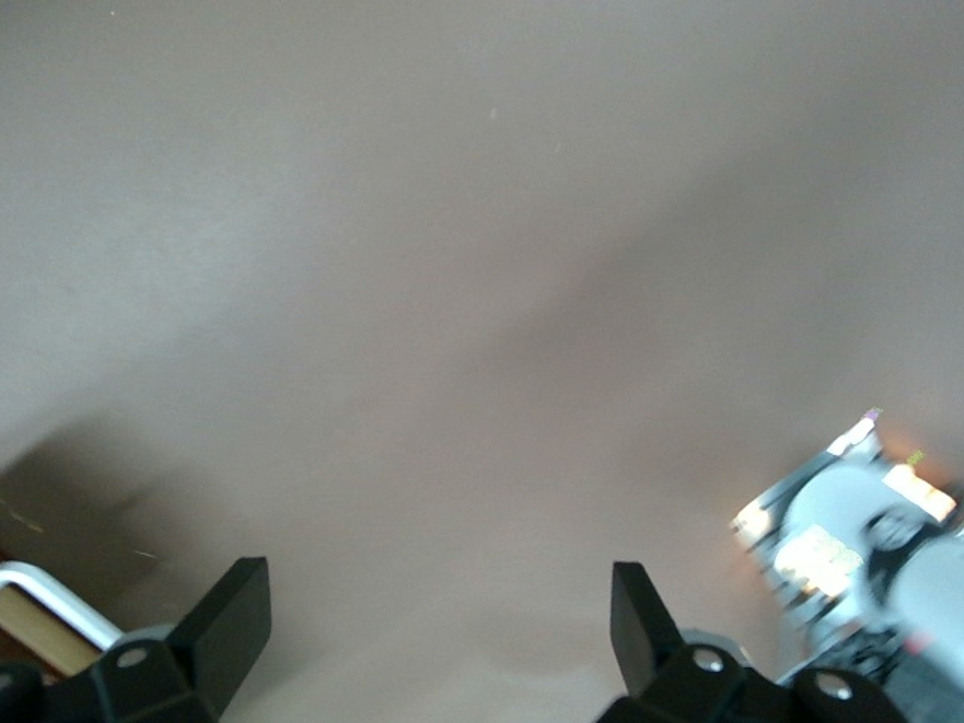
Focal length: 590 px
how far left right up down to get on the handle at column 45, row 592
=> Left 31.0 cm, then down 13.8 cm.
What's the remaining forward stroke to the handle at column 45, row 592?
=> ~24.9 cm.
